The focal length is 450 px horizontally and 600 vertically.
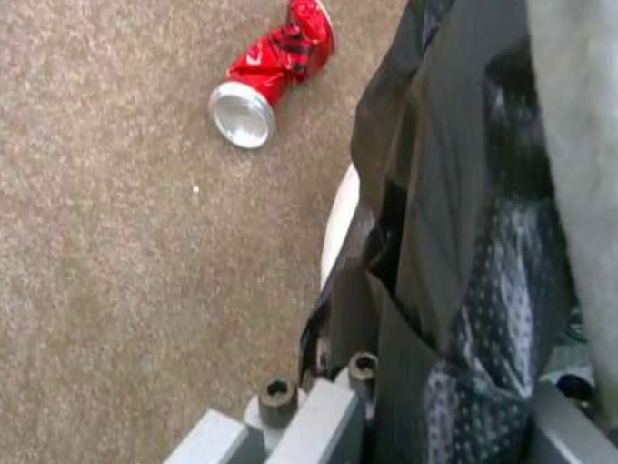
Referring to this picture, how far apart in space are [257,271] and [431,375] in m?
0.304

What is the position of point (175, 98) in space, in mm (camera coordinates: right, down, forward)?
(-113, -86, 399)

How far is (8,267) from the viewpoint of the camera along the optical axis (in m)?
0.338

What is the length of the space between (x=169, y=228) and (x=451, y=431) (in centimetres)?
32.5

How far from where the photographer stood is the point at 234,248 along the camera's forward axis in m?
0.372

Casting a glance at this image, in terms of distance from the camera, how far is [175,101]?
398 mm

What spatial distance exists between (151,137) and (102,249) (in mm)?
80

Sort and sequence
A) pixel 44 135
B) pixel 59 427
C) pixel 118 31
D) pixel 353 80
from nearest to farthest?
1. pixel 59 427
2. pixel 44 135
3. pixel 118 31
4. pixel 353 80

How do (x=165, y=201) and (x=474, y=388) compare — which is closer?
(x=474, y=388)

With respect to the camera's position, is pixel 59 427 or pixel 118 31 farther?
pixel 118 31

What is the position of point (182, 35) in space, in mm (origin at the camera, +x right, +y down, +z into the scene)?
(-112, -132, 417)

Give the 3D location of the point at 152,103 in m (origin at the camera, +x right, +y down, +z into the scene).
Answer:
(-0.131, -0.081, 0.393)

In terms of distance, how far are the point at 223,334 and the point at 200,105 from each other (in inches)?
6.02

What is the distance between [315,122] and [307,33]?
6.1 cm

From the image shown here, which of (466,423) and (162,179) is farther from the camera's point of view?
(162,179)

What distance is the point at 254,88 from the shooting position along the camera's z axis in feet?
1.160

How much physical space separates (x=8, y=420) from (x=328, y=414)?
1.029 ft

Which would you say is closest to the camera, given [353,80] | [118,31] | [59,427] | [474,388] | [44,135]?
[474,388]

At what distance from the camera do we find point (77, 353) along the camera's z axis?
1.082ft

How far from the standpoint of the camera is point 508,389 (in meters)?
0.070

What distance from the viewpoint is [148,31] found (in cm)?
41.1

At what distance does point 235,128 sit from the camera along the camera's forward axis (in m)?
0.381

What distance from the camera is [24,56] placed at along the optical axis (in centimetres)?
38.3
